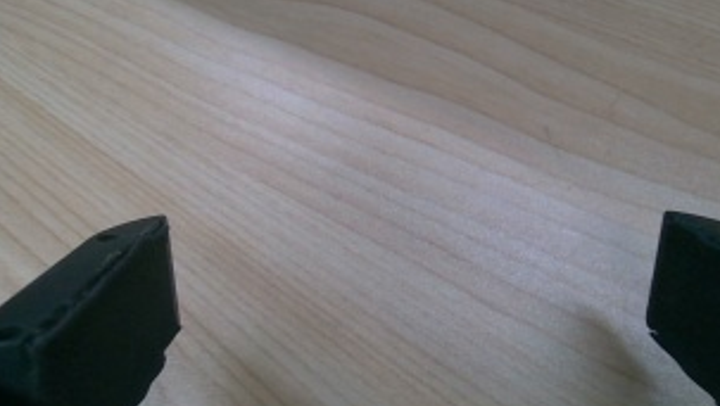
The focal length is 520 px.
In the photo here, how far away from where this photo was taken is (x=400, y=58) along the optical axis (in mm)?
144

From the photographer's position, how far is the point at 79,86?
5.85 inches

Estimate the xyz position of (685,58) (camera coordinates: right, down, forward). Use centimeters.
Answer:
(8.7, -3.9, 13.6)

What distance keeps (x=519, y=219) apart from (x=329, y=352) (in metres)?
0.052

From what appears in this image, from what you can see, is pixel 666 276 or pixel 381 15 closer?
pixel 666 276

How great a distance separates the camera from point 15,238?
0.419 ft

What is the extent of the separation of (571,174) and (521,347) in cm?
4.4

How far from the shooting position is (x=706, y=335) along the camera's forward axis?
0.247 ft

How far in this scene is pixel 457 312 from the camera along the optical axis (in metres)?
0.111

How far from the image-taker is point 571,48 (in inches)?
5.53

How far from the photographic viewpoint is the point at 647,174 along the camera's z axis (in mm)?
121

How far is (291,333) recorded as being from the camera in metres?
0.112

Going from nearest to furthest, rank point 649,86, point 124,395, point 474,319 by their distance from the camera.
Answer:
1. point 124,395
2. point 474,319
3. point 649,86

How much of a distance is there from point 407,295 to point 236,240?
42 millimetres

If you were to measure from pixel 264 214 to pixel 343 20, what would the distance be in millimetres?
66

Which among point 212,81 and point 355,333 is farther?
point 212,81

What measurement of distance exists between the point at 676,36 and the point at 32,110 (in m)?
0.181

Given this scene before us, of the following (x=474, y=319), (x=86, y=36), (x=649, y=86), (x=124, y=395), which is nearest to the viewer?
(x=124, y=395)

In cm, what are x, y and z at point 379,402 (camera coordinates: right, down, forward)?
(0.4, 4.0, 10.4)

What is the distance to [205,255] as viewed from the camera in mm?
122

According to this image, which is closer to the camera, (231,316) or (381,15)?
(231,316)

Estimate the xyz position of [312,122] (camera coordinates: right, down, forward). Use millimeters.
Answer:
(-12, -21, 136)
